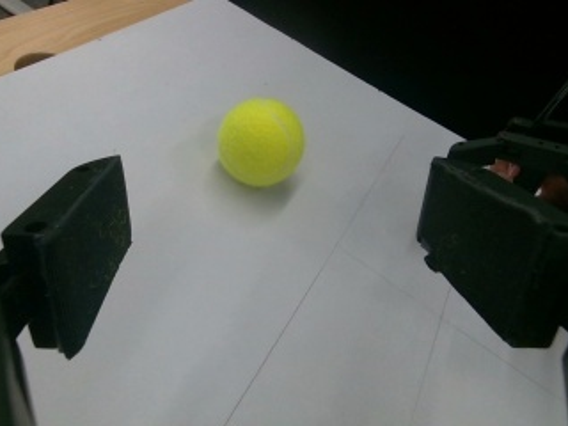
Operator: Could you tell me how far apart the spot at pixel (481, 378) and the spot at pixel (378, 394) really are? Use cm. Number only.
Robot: 8.3
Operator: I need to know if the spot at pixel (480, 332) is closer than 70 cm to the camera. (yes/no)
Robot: yes
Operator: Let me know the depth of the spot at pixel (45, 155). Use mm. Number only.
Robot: 267
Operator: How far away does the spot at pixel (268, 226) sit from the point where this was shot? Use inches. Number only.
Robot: 11.6
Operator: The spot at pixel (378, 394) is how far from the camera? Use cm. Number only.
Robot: 24.2
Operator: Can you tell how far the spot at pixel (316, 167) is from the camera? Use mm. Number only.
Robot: 355
